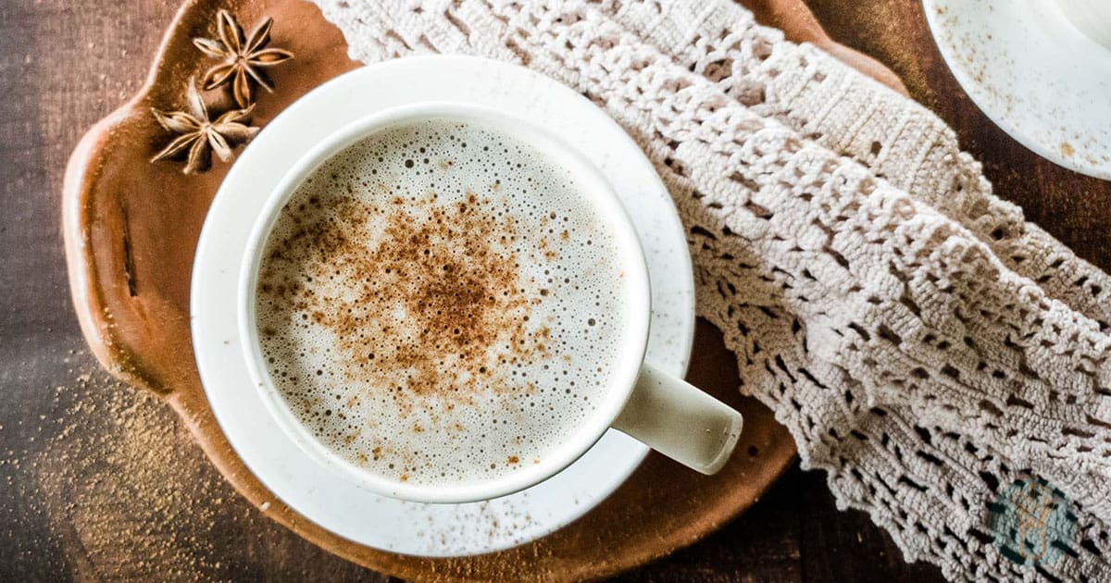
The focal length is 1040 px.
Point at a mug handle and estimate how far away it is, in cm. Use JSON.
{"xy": [680, 421], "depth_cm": 24.6}
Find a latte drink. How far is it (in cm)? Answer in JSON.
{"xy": [441, 302], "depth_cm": 25.5}
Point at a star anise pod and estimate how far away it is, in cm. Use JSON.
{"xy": [202, 132], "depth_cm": 28.5}
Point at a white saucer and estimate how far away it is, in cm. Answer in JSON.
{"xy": [318, 478], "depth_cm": 27.6}
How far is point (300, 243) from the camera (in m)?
0.254
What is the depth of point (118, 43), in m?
0.316
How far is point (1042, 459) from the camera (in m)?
0.288
